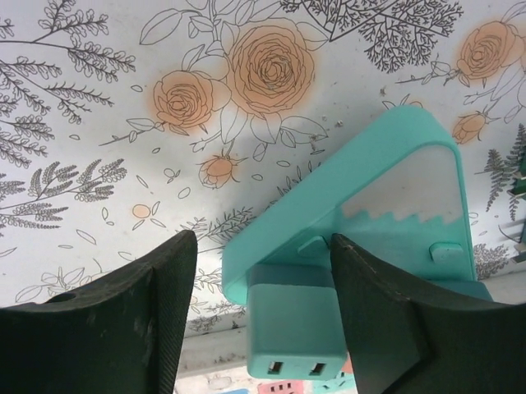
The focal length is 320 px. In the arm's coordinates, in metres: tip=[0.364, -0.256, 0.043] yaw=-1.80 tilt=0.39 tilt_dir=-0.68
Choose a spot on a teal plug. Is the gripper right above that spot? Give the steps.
Teal plug: pixel (297, 338)
Going straight down, the gripper lands at: (251, 199)
Gap right in the picture ≈ 0.007 m
Gap up in the picture ≈ -0.022 m
Picture right, in the arm's axes = (cos(yaw), sin(yaw)) = (cos(-1.80), sin(-1.80)) = (-0.227, -0.974)
Picture up, in the arm's axes = (-sin(yaw), cos(yaw)) = (0.974, -0.227)
Move = gap right × picture right + gap up × picture up = 0.007 × (-0.227, -0.974) + (-0.022) × (0.974, -0.227) = (-0.023, -0.002) m
New position = tip + move = (0.364, -0.256) + (-0.023, -0.002) = (0.341, -0.258) m
Length of the move = √((-0.023)² + (-0.002)²) = 0.023 m
Lined up (within 0.02 m)? 0.023 ≥ 0.02, so no
